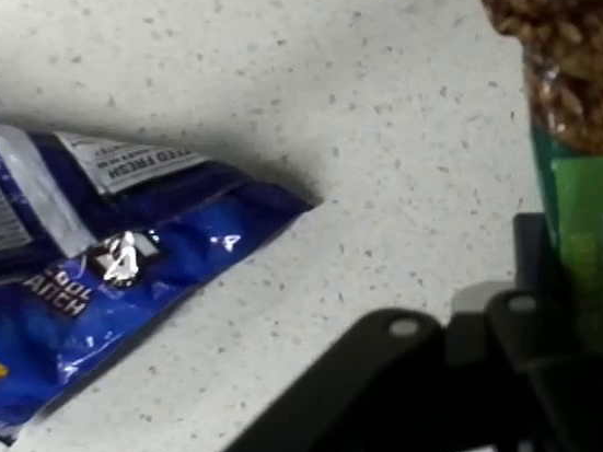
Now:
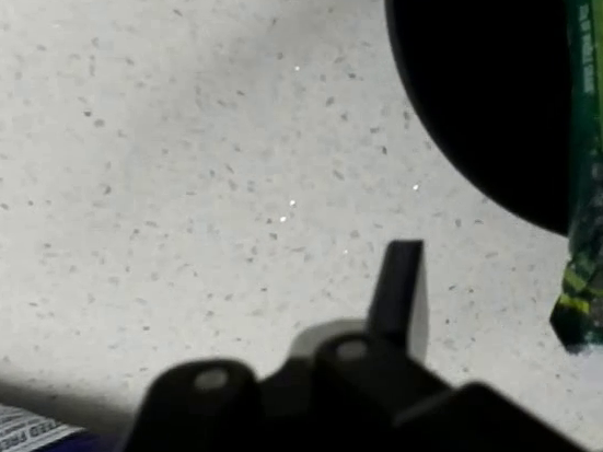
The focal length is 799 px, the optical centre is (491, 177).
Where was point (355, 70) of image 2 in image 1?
out of view
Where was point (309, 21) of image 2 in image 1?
out of view
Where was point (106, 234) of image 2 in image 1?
out of view
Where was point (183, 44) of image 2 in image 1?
out of view
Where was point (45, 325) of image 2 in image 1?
[160, 48]
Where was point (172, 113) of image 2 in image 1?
out of view
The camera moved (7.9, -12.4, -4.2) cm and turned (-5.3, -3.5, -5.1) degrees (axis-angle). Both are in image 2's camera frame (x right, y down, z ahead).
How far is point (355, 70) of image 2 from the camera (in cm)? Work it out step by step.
Match in image 1: out of view, so can't triangulate
Depth by eye ≈ 24.4 cm
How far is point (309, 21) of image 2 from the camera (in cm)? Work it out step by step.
Match in image 1: out of view, so can't triangulate
Depth by eye ≈ 23.8 cm
